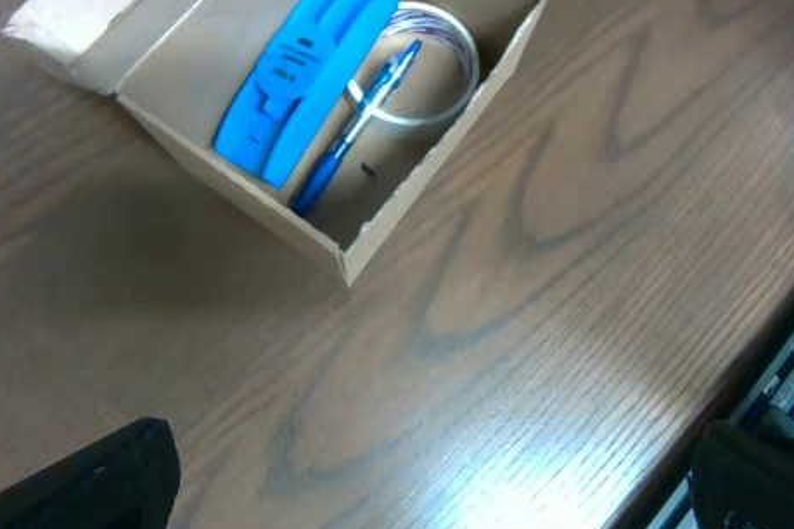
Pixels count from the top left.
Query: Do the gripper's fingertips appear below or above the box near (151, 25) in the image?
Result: below
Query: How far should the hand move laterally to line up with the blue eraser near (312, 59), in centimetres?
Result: left 7.0 cm
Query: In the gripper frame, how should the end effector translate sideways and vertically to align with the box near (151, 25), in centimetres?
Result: left 14.0 cm; up 5.2 cm
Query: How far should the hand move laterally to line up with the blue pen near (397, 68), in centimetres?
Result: left 2.1 cm
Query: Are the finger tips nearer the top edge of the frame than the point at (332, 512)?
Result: yes
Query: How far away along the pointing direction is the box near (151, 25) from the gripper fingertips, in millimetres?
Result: roughly 233 mm
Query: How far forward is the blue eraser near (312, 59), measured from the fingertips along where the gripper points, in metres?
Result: roughly 0.282 m
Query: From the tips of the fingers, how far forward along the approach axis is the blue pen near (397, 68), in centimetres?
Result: roughly 31.0 cm
